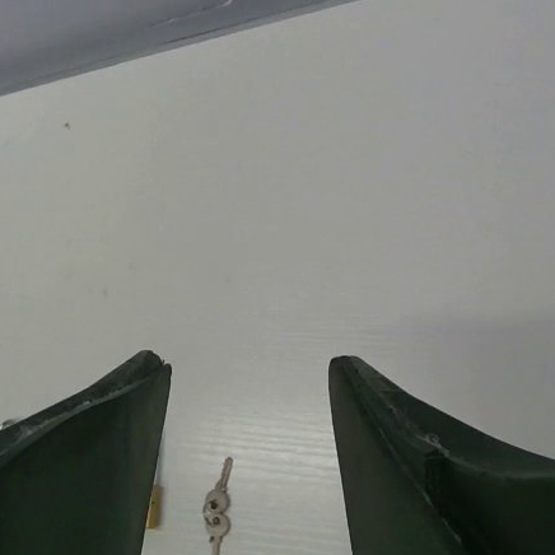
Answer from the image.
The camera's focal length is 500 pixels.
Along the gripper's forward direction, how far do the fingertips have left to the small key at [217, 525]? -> 0.010 m
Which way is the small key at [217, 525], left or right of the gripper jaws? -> left
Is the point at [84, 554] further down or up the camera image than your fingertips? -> down
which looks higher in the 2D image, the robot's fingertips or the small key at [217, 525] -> the robot's fingertips
